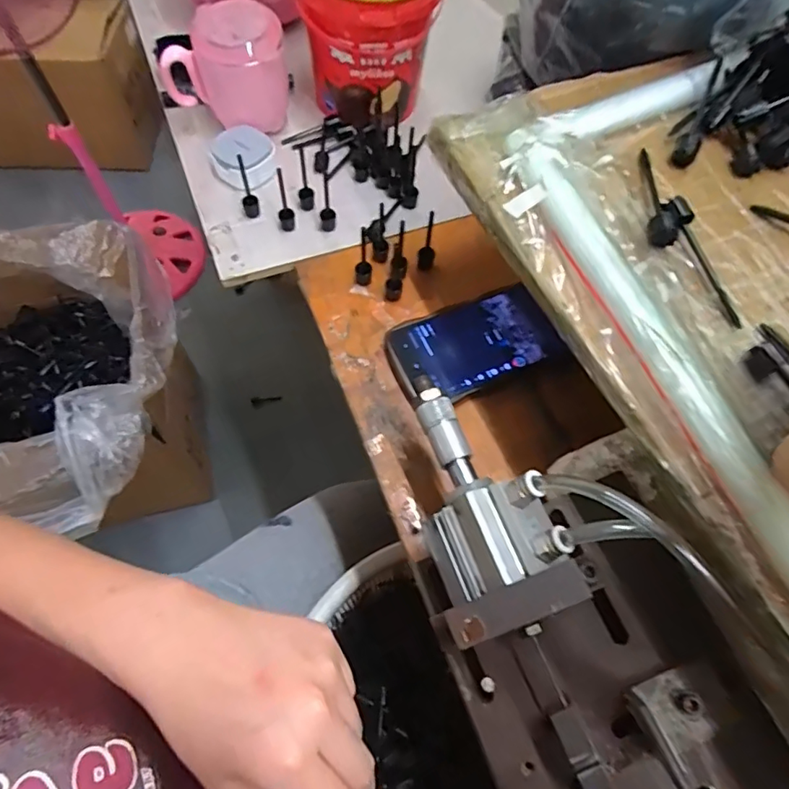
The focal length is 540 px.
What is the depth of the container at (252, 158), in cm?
50.5
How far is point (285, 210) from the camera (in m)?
0.463
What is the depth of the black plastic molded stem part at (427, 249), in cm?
45.6
